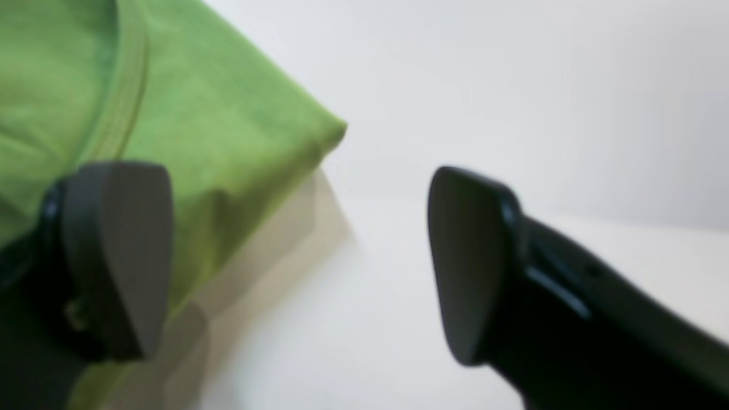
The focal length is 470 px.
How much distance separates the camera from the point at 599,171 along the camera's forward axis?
244mm

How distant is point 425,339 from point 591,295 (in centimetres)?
13.9

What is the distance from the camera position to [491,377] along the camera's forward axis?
0.206 meters

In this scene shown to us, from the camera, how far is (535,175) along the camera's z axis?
0.767 ft

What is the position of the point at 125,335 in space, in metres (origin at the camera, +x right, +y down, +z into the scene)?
(-0.043, 0.023, 0.078)

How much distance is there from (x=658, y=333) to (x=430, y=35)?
0.640 feet

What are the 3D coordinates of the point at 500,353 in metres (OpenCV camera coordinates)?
(0.023, 0.026, 0.085)

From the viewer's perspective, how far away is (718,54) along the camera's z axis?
0.928 ft

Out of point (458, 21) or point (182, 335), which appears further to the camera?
point (458, 21)

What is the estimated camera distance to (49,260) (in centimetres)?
6.8

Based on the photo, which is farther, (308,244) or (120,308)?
(308,244)

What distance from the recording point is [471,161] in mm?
225

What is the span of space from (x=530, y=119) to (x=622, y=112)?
5.2 centimetres

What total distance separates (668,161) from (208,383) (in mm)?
244

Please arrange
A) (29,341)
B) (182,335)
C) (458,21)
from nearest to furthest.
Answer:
(29,341) < (182,335) < (458,21)

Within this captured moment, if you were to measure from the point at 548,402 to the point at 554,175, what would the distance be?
0.584 feet

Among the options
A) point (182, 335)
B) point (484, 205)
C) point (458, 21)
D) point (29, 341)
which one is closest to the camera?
point (29, 341)

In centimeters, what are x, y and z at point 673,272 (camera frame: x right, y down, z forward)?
(14.6, 3.3, 24.5)

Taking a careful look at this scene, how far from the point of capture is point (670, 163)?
0.258 metres

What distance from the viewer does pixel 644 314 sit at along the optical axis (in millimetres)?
65

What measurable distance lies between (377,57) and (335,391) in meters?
0.148

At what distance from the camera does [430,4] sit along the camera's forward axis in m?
0.236

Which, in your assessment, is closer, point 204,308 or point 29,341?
point 29,341
